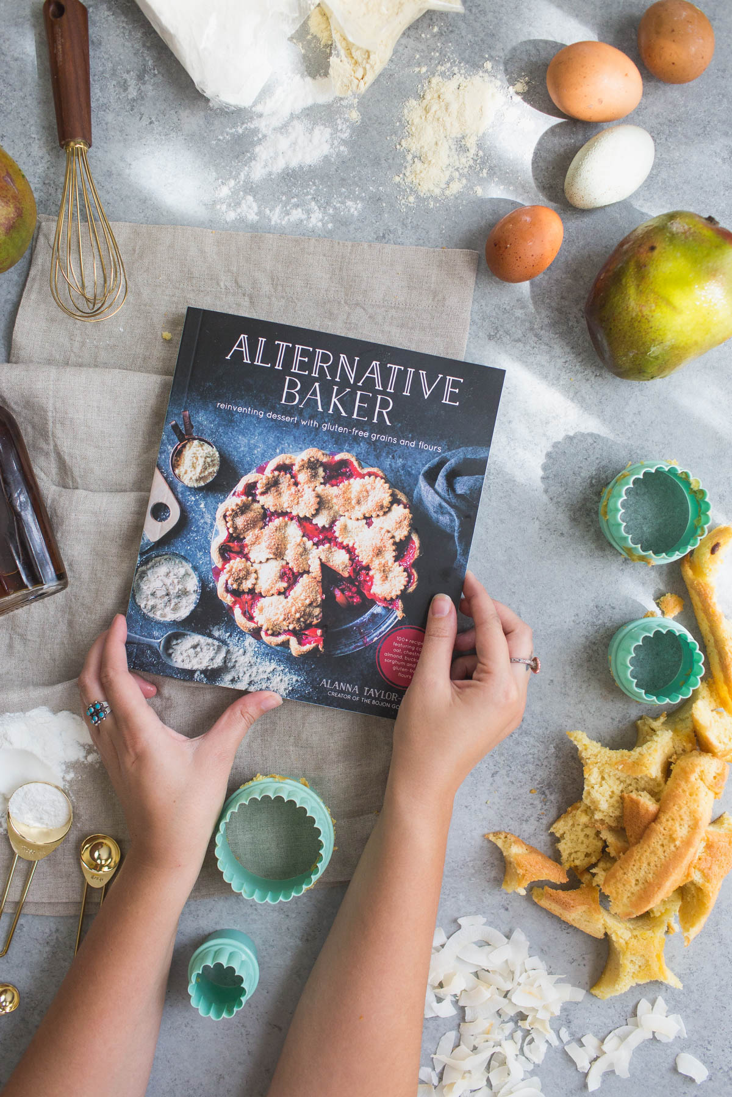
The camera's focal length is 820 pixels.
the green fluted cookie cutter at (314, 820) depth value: 20.7 in.
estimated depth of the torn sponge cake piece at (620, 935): 20.9 in.
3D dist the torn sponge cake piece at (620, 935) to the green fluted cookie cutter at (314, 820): 8.3 in.
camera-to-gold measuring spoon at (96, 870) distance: 20.8 in.
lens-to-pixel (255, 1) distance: 20.5 in.
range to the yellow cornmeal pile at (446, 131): 21.2 in.
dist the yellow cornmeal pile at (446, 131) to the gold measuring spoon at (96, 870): 20.9 in.
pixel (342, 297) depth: 21.2 in.
